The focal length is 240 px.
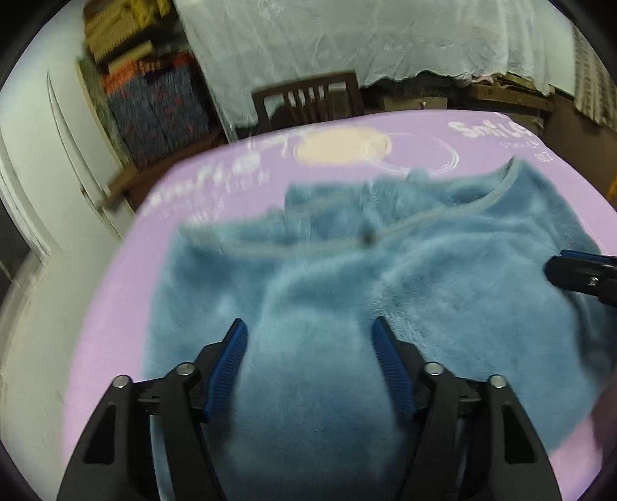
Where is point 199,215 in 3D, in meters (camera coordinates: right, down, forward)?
(-0.147, -0.061, 0.287)

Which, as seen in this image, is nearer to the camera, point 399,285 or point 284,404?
point 284,404

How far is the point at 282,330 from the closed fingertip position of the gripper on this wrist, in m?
0.018

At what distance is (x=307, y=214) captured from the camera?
0.539 ft

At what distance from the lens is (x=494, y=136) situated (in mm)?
309

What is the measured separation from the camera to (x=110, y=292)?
0.739 ft

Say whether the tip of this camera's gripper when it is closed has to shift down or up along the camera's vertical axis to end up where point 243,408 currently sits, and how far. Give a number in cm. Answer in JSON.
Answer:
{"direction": "down", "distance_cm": 3.3}

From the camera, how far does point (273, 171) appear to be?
320 millimetres

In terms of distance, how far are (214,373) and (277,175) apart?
0.285 metres

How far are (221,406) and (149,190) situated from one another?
1247mm

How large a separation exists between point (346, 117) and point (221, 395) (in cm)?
90.9

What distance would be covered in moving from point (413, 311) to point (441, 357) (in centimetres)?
2.7

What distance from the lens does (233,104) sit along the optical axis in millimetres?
746

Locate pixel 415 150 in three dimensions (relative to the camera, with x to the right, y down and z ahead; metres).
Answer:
(0.155, -0.164, 0.297)

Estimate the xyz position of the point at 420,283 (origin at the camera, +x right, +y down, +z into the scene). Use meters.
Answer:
(0.057, 0.011, 0.112)

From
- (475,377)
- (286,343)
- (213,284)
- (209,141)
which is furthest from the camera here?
(209,141)

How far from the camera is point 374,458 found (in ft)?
0.223

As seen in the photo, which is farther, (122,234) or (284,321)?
(122,234)

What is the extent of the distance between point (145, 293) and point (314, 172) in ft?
0.826

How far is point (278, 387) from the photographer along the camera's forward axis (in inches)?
3.85

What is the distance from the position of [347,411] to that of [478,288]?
0.088m

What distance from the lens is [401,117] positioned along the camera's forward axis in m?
0.388

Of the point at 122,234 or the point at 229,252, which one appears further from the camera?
the point at 122,234

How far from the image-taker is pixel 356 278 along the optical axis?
12.6cm

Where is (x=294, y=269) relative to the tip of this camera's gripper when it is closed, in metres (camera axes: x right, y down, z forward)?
(-0.009, -0.030, 0.010)

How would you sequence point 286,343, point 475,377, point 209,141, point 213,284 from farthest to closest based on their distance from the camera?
point 209,141, point 213,284, point 286,343, point 475,377

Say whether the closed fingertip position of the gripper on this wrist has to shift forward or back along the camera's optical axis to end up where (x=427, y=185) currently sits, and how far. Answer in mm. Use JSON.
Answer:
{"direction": "forward", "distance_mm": 43}
